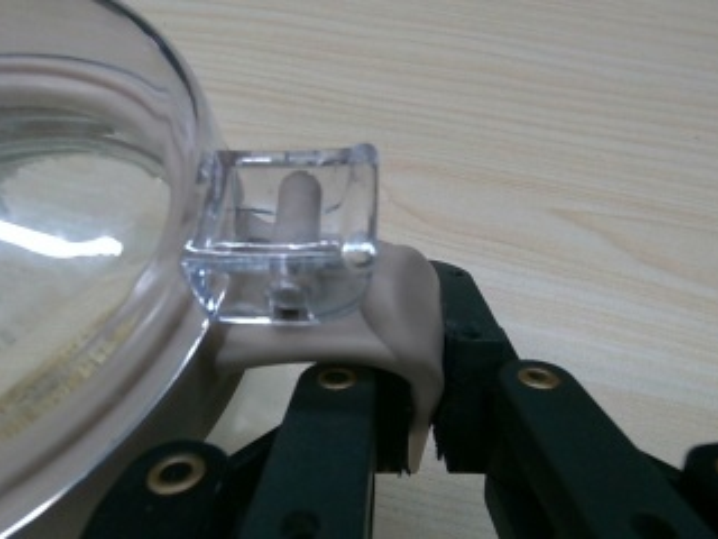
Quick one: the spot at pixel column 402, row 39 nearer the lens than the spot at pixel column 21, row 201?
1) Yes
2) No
2
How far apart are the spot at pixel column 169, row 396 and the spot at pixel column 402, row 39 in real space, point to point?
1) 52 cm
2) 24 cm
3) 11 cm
2
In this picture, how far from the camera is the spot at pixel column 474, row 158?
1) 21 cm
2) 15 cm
1
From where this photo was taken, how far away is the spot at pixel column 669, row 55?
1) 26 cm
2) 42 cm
1
